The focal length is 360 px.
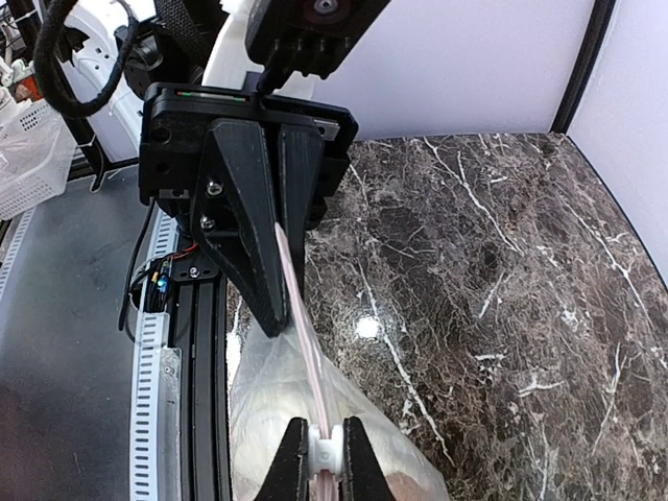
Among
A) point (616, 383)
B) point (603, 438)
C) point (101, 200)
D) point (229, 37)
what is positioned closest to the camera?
point (229, 37)

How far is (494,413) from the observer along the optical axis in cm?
35.0

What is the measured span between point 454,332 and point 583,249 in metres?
0.279

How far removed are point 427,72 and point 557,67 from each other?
306mm

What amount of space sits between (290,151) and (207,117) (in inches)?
1.40

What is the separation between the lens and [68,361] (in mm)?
401

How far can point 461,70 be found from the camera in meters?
0.567

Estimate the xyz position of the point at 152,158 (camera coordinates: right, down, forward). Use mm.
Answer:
(-74, -40, 139)

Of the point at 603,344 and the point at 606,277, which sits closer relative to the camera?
the point at 603,344

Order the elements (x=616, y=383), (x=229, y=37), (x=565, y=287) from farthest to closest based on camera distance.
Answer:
(x=565, y=287), (x=616, y=383), (x=229, y=37)

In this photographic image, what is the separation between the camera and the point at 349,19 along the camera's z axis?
0.097 meters

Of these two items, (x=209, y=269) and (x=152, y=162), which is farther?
(x=209, y=269)

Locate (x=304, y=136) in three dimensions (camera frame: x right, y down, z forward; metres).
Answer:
(-0.008, -0.047, 0.141)

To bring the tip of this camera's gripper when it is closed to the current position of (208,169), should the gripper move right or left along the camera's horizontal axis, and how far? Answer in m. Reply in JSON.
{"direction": "left", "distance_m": 0.047}

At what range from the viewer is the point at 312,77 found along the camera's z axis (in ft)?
0.491

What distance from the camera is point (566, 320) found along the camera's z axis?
40.6 centimetres

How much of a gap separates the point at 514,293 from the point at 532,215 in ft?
0.527

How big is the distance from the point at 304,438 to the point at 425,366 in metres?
0.347

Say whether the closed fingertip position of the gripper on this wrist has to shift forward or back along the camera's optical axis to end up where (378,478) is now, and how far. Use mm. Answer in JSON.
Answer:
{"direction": "back", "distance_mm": 31}

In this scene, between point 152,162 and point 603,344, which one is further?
point 603,344

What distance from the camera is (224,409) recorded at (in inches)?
14.60

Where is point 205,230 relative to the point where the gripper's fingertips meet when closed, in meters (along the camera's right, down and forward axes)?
(-0.054, -0.061, 0.060)

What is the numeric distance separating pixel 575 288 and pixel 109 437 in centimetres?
66.2

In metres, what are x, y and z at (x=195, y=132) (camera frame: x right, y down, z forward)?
(-0.051, -0.047, 0.129)

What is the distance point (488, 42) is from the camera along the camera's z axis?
0.522m

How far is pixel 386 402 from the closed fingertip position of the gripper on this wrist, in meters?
0.310

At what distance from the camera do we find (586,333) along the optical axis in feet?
1.287
